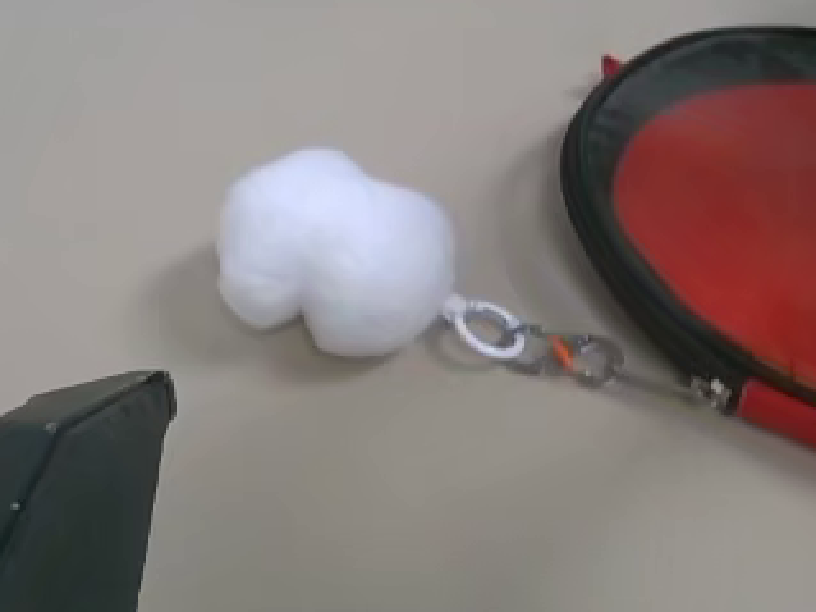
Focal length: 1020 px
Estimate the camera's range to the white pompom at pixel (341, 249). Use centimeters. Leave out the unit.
25.9
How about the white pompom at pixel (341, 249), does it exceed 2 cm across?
yes
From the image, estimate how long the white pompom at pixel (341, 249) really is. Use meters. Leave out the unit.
0.062
